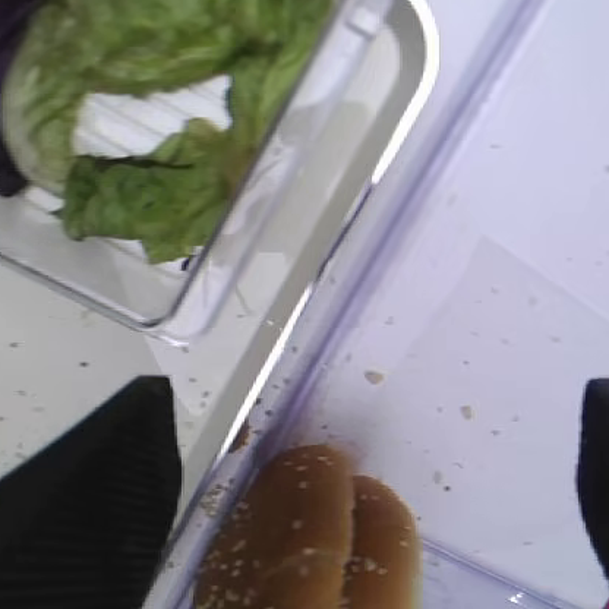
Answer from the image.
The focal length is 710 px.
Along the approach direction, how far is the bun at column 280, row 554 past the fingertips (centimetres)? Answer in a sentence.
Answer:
The forward distance from the fingertips along the gripper's axis to the bun at column 280, row 554 is 6.7 centimetres.
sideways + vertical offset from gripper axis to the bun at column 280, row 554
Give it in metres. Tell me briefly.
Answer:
Shift 0.029 metres left and 0.094 metres down.
